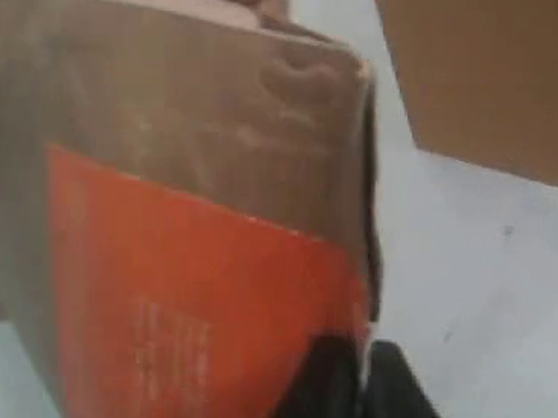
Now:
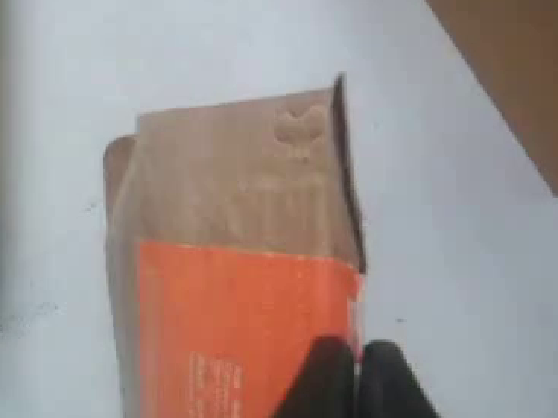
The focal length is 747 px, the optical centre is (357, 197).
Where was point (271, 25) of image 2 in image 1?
out of view
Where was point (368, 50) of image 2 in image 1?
out of view
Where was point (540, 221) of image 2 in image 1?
[396, 167]
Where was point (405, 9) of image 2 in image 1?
out of view
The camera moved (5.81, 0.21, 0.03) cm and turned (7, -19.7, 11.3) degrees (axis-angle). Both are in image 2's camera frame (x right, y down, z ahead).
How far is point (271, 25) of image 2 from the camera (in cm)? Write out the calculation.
In image 1: out of view, so can't triangulate
Estimated depth ~ 28.4 cm
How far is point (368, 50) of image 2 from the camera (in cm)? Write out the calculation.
In image 1: out of view, so can't triangulate
Estimated depth ~ 29.9 cm
